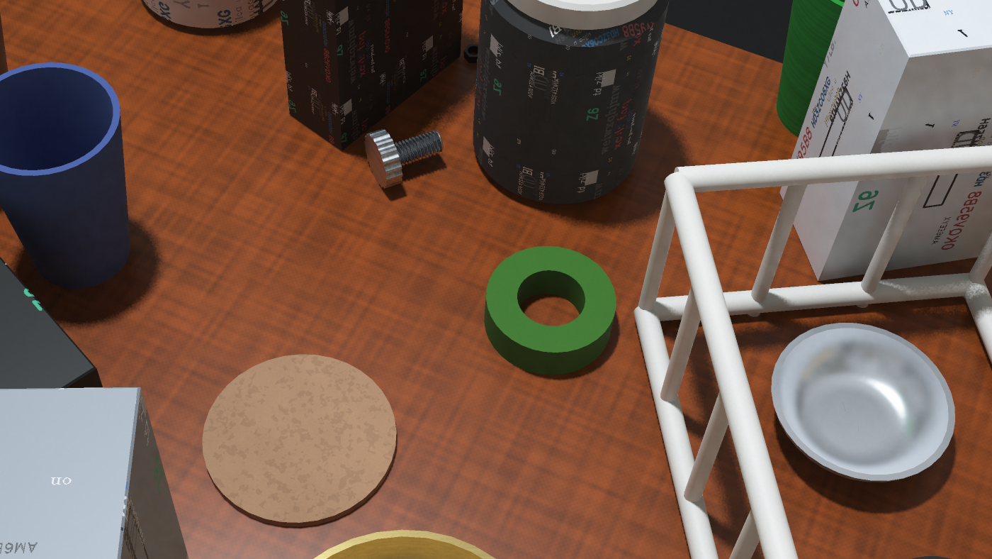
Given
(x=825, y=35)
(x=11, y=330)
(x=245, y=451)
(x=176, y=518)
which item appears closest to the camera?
(x=176, y=518)

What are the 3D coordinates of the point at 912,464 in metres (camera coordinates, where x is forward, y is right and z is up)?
(0.619, 0.184, -0.081)

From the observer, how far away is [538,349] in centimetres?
63.9

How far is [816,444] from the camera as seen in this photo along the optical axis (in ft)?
2.08

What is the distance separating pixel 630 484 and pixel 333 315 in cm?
16.2

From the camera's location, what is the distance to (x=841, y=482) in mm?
628

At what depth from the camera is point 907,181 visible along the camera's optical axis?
61.6cm

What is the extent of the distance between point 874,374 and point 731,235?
10.3cm

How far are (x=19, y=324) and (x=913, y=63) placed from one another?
378mm

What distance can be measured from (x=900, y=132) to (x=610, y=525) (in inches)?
8.35

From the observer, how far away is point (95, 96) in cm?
62.8

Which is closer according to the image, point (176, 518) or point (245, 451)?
point (176, 518)

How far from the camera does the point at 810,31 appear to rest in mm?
689

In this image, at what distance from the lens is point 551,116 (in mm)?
656

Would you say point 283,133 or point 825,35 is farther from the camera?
point 283,133

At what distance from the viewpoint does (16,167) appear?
647 mm

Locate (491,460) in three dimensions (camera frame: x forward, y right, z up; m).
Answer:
(0.625, -0.002, -0.080)

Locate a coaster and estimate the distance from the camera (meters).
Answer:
[299,440], 0.621 meters
